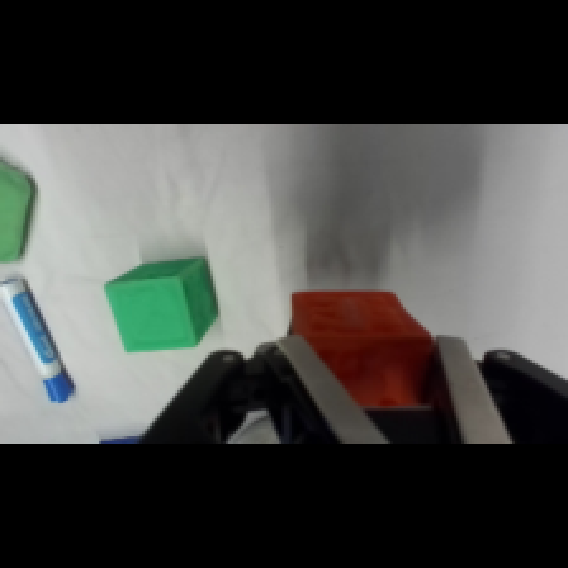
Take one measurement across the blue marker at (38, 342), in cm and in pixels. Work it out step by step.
Real size ≈ 12.1 cm
Endpoints: (8, 279), (66, 400)
Size in the image = √((66 − 8)² + (400 − 279)²) = 134 px
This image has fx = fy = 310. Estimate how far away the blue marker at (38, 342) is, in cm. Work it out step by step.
Distance = focal length × real size ÷ size in the image = 310 × 12.1 ÷ 134 = 28.0 cm
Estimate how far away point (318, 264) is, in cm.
24.2
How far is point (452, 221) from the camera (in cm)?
22.4
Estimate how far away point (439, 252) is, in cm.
23.2
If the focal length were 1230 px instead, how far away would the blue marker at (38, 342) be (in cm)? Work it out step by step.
Distance = focal length × real size ÷ size in the image = 1230 × 12.1 ÷ 134 = 111.1 cm
